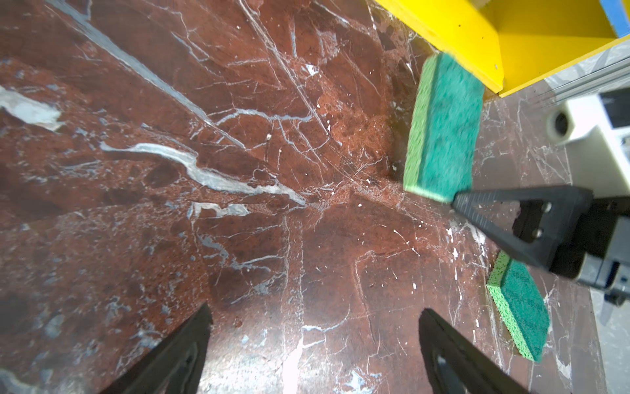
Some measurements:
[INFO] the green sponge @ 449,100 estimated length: 12.2 cm
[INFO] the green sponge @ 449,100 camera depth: 20.1 cm
